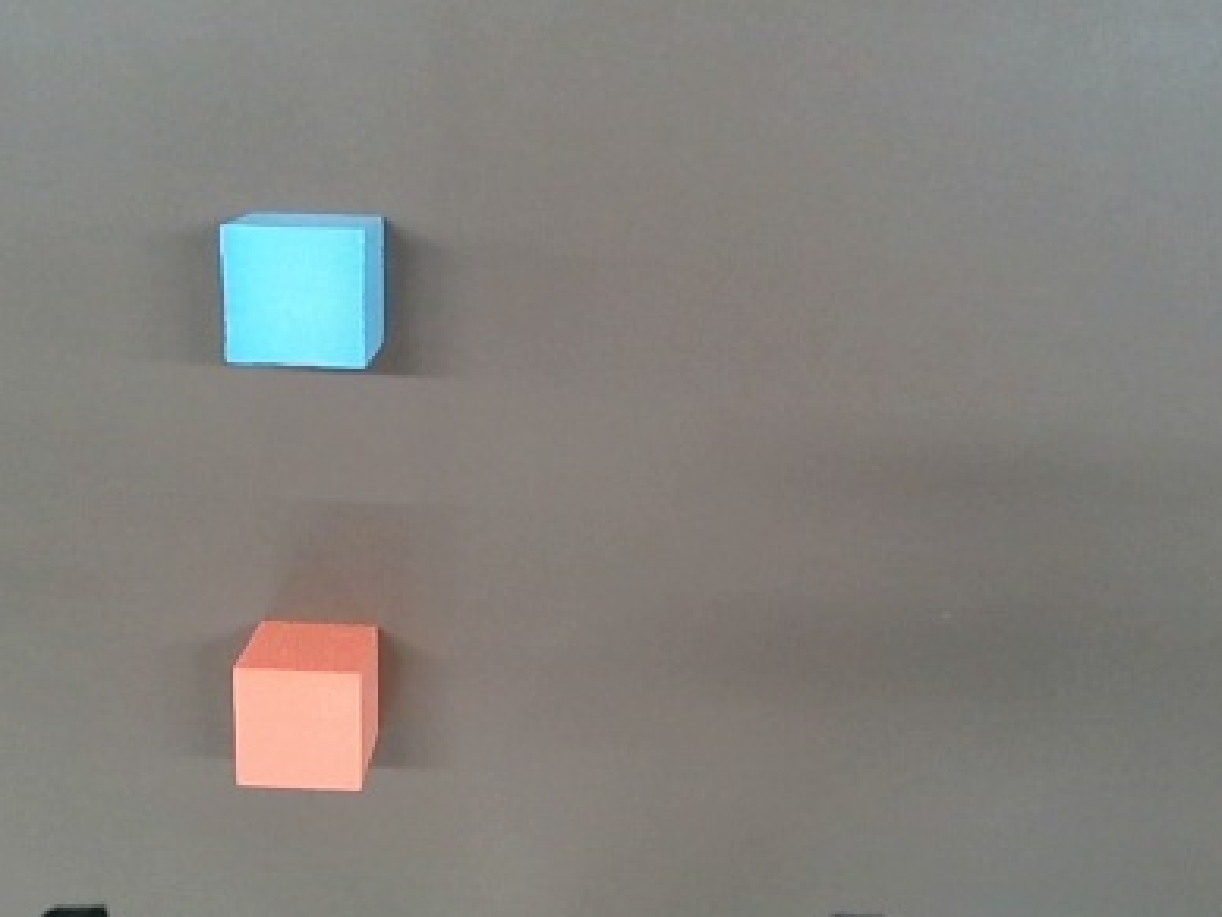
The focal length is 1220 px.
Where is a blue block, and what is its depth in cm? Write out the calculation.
Position in the image: (297, 275)
Endpoints: (302, 215), (302, 367)
Size in the image = 367 − 215 = 152 px
True size ≈ 6.3 cm
Depth = focal length × true size / size in the image = 1220 × 6.3 / 152 = 50.6 cm
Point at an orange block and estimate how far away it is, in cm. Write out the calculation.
Position in the image: (307, 675)
Endpoints: (301, 785), (309, 625)
Size in the image = √((309 − 301)² + (785 − 625)²) = 160 px
True size ≈ 7.9 cm
Depth = focal length × true size / size in the image = 1220 × 7.9 / 160 = 60.2 cm
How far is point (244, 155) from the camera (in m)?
0.56
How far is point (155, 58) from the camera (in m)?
0.55
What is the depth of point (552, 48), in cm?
54.7
